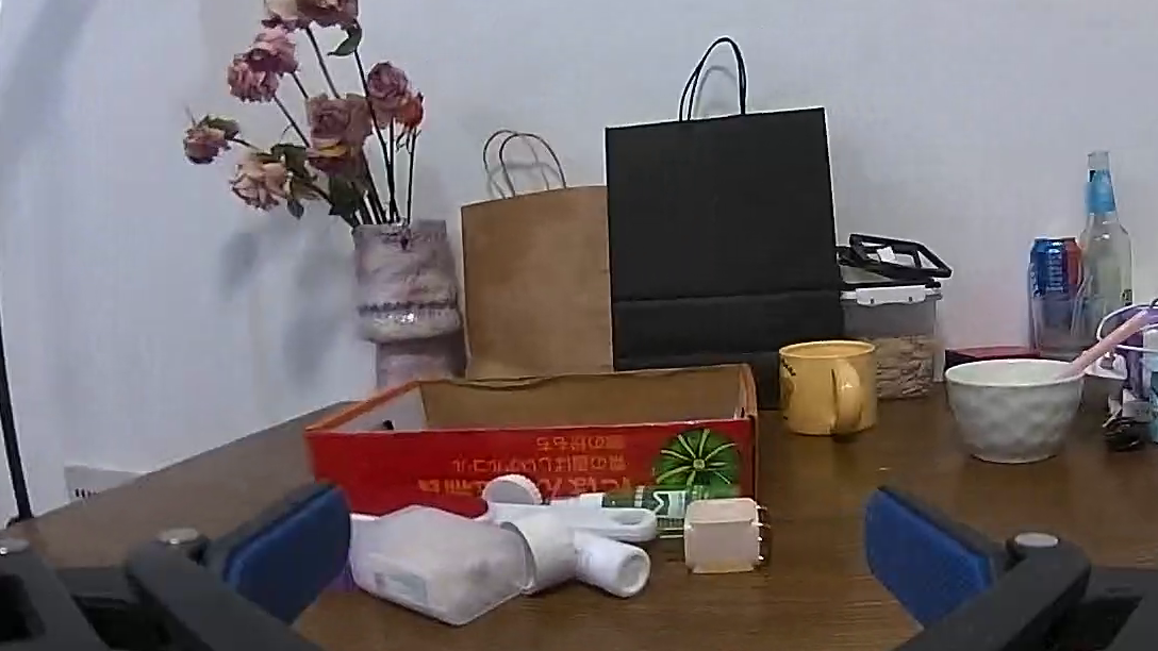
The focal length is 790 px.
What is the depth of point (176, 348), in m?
1.22
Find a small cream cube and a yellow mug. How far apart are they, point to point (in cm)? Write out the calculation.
Small cream cube: at (724, 536), depth ~ 43.6 cm
Yellow mug: at (827, 386), depth ~ 71.3 cm
Offset in the image plane ~ 14.6 cm
Depth offset = 71.3 - 43.6 = 27.7 cm
Total distance = sqrt(offset in the image plane**2 + depth offset**2) = sqrt(14.6**2 + 27.7**2) = 31.3 cm
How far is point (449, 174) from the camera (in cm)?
106.1
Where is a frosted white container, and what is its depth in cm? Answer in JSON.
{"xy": [439, 573], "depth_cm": 39.0}
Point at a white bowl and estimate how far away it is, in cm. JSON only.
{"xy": [1014, 406], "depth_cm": 54.4}
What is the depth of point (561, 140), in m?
1.02
